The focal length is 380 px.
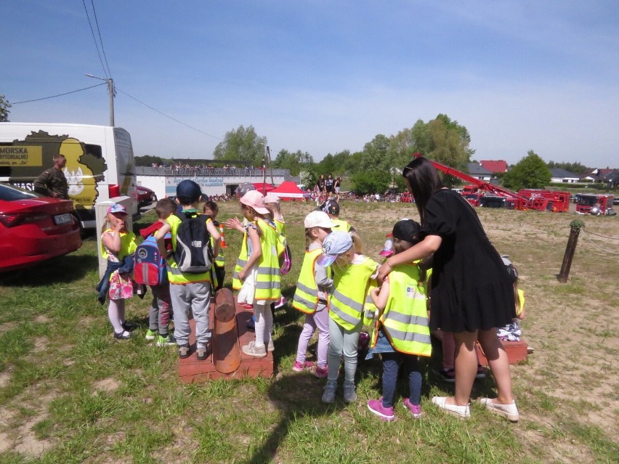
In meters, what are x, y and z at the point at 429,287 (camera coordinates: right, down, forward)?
(0.94, 0.44, 2.97)

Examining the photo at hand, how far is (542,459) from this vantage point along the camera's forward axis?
2.56 meters

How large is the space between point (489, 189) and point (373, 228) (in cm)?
748

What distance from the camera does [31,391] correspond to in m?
3.18

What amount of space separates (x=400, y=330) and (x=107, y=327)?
11.0 feet

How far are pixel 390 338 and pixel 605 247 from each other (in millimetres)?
12385

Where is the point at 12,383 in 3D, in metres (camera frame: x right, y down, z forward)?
(-2.52, 1.29, 3.23)

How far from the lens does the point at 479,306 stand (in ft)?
8.68

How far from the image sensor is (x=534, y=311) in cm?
560

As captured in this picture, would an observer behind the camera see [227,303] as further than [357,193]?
No

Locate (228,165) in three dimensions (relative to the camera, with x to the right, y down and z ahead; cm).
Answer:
(-1203, -992, 5650)

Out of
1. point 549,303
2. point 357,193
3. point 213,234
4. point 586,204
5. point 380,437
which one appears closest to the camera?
point 380,437

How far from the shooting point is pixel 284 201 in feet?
81.7

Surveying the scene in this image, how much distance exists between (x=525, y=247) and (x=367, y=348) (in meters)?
9.75

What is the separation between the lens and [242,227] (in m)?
3.51

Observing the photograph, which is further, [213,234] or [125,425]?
[213,234]

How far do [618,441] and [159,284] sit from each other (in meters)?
4.01

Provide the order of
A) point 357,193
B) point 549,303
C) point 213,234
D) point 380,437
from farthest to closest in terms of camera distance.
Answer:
point 357,193 > point 549,303 > point 213,234 > point 380,437

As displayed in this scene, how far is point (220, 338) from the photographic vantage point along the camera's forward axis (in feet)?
12.6

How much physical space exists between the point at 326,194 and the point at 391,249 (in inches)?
388

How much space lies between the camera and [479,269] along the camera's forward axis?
104 inches

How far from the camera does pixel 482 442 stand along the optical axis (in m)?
2.63

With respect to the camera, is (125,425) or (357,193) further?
(357,193)
